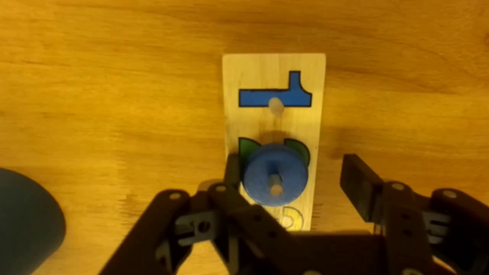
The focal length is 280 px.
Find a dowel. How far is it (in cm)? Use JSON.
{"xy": [276, 187], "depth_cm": 15.1}
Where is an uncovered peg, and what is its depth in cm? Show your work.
Pixel: (276, 105)
Endpoints: (271, 97), (280, 115)
Size in the image = sqrt((280 - 271)^2 + (115 - 97)^2) = 20 px
Actual size ≈ 1.2 cm
Depth = focal length * actual size / size in the image = 280 * 1.2 / 20 = 16.8 cm
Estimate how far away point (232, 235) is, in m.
0.104
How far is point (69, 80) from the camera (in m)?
0.160
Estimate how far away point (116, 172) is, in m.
0.181
